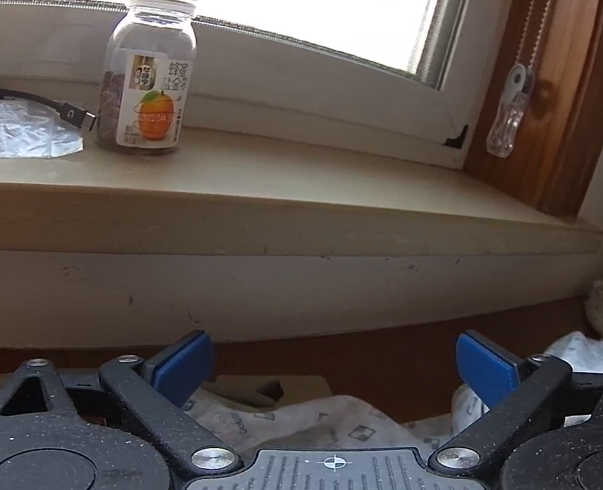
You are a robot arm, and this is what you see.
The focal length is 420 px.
pixel (549, 33) camera depth: 31.2 centimeters.
the jar seen at (149, 76) depth from viewpoint: 18.0 centimeters.
further back: the windowsill seen at (243, 199) or pixel (13, 191): The windowsill seen at (243, 199).
pixel (210, 413) depth value: 18.6 centimeters.
closer to camera (pixel (445, 153) vs pixel (121, 14)): Pixel (121, 14).
nearer item, pixel (231, 347) vs pixel (104, 354): Pixel (104, 354).
distance from the jar seen at (149, 76) to the windowsill seen at (243, 199): 7.8 centimeters.
